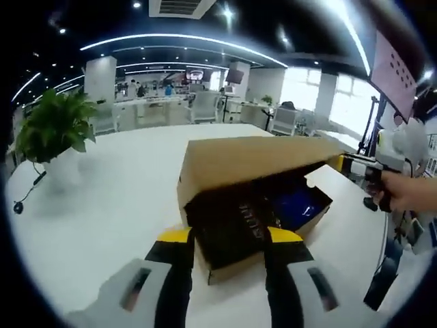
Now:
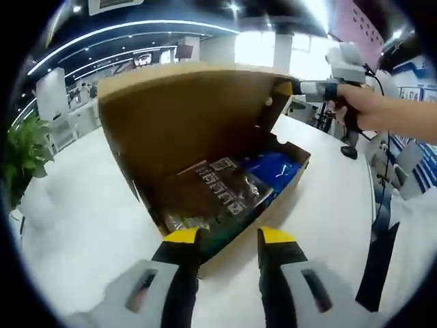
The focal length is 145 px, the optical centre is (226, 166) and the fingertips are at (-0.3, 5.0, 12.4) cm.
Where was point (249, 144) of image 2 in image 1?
[284, 183]
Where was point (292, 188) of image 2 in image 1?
[311, 227]
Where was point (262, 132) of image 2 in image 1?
[298, 176]
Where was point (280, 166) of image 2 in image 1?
[304, 206]
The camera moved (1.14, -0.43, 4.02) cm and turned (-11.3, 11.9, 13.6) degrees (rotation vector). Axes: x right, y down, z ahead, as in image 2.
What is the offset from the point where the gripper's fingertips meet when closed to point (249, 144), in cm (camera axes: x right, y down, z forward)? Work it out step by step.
Match in image 1: (284, 183)
Lens distortion: small
Corrected for the turn = (284, 183) rotated by (11.3, -11.9, -13.6) degrees = (251, 144)
Shift in x = 251 - 249 = 2 px, too small to triangulate
Depth ≈ 34.0 cm
Right of the camera ≈ 5.5 cm
Down from the camera ≈ -5.3 cm
Offset = (right, down, depth) - fingertips = (5.5, -5.3, 34.0) - (-0.3, 5.0, 12.4) = (5.8, -10.3, 21.6) cm
Between the fingers? no
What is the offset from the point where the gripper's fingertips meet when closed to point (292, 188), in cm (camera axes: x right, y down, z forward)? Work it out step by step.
Match in image 1: (311, 227)
Lens distortion: too large to triangulate
Depth ≈ 27.1 cm
Right of the camera ≈ 13.4 cm
Down from the camera ≈ 4.4 cm
Offset = (right, down, depth) - fingertips = (13.4, 4.4, 27.1) - (-0.3, 5.0, 12.4) = (13.7, -0.6, 14.7) cm
Between the fingers? no
